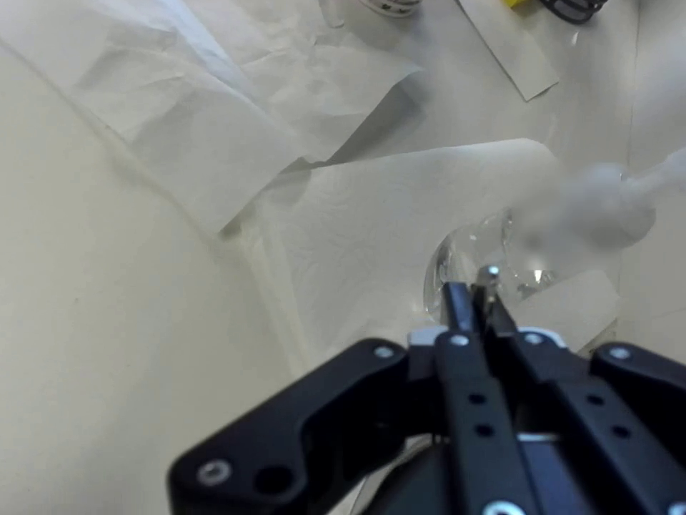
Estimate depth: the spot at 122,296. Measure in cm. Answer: 24.0 cm
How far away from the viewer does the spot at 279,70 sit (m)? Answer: 0.326 m
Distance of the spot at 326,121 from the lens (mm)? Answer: 313 mm
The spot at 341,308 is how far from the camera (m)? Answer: 0.286 m
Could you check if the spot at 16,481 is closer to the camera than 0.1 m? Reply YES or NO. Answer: NO
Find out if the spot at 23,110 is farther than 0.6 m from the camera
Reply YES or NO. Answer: NO
